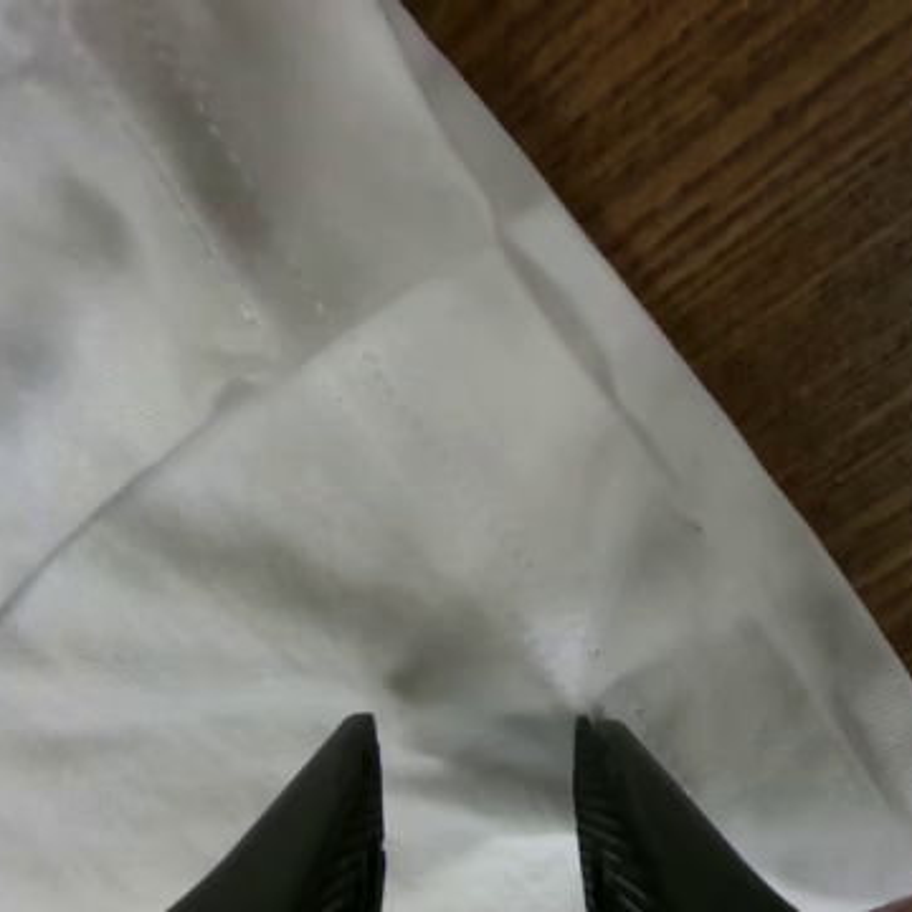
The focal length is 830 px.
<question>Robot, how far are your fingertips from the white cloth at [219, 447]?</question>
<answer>Around 48 mm.</answer>
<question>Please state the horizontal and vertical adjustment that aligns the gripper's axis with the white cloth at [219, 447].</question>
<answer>Left: 33 mm, up: 31 mm.</answer>
